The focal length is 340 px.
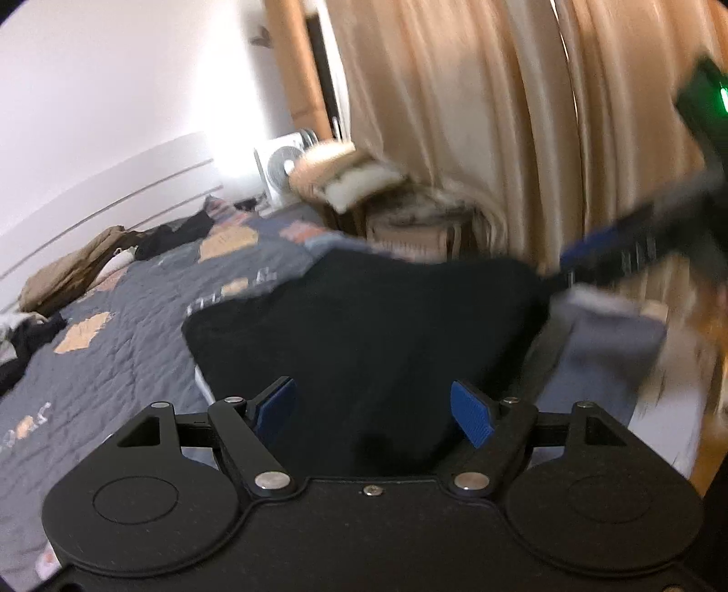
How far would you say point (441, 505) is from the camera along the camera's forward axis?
0.181 feet

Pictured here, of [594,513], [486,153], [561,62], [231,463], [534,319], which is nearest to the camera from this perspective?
[594,513]

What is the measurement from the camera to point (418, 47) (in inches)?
37.61

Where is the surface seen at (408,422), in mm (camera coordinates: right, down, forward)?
(23, 82, 222)

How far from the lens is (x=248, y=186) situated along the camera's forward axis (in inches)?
69.83

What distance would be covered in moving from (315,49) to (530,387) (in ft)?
6.288

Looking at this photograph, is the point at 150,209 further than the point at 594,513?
Yes

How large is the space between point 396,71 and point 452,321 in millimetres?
1201

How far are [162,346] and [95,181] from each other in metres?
1.530

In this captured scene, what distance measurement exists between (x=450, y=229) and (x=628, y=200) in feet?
2.019

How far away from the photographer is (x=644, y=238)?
0.130m

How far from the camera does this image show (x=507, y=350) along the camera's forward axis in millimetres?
238

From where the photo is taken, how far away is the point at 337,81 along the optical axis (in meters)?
1.478

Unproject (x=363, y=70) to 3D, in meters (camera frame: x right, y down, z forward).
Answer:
(-0.046, -0.929, 1.139)

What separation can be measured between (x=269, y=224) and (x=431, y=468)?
3.083ft

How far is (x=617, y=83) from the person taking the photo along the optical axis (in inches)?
20.98

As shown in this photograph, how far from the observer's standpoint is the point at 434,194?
1.274m

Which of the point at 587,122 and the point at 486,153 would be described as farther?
the point at 486,153

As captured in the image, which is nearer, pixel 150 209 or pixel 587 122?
pixel 587 122

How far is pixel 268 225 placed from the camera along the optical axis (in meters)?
0.980

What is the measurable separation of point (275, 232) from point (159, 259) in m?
0.578

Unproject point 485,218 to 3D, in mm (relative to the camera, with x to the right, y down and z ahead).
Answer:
(402, -301, 1165)

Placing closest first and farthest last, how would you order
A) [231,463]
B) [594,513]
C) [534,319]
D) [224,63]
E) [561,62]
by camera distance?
[594,513] → [231,463] → [534,319] → [561,62] → [224,63]
